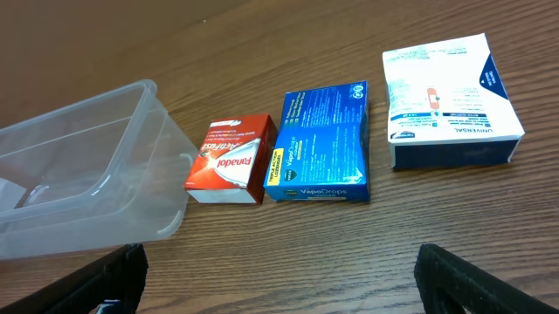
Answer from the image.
(1) Do you know how far the fingertips are from the white box located at <455, 127>? Reply in plain English.
Solution: The Euclidean distance from the gripper fingertips to the white box located at <455, 127> is 16.1 cm.
(2) Sideways move to line up with the container located at <98, 156>, please. Reply in plain English.
Solution: The sideways correction needed to align the end effector with the container located at <98, 156> is 23.6 cm left.
(3) How much more forward travel do the fingers need to be level with the red box located at <230, 167>? Reply in plain English.
Solution: The gripper's remaining advance to be level with the red box located at <230, 167> is 15.8 cm.
(4) Compute the lateral displacement of the red box located at <230, 167> from the center of the fingertips. Reply in plain English.
Solution: In the left-right direction, the red box located at <230, 167> is displaced from the claw by 4.4 cm left.
(5) Does the ray from the fingers go within 3 cm of the blue box located at <319, 161>? Reply YES or NO.
Solution: NO
(6) Along the approach axis, how far is the container located at <98, 156> ahead of the jaws? Reply in plain English.
Solution: Depth-wise, along the approach, the container located at <98, 156> lies in front of the fingers by 26.2 cm.
